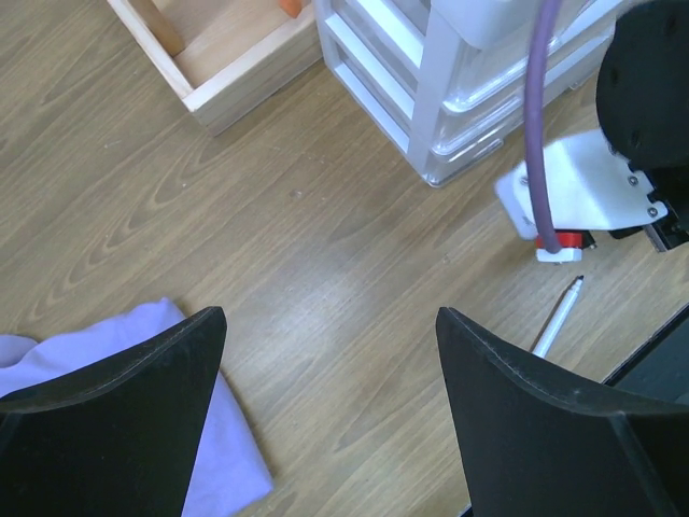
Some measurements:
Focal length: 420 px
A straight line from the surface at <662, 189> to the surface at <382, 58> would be 8.0 inches long.
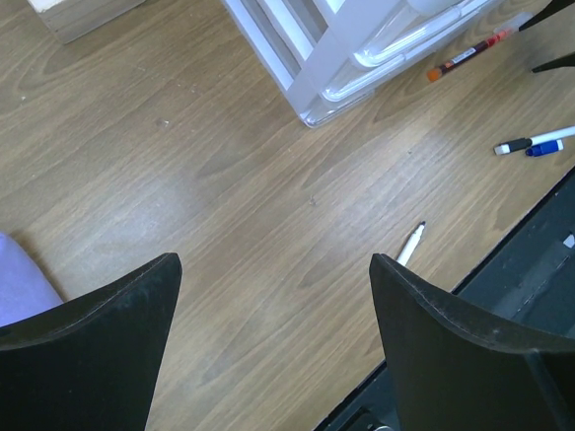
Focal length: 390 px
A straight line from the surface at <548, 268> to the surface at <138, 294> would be 17.8 inches long.
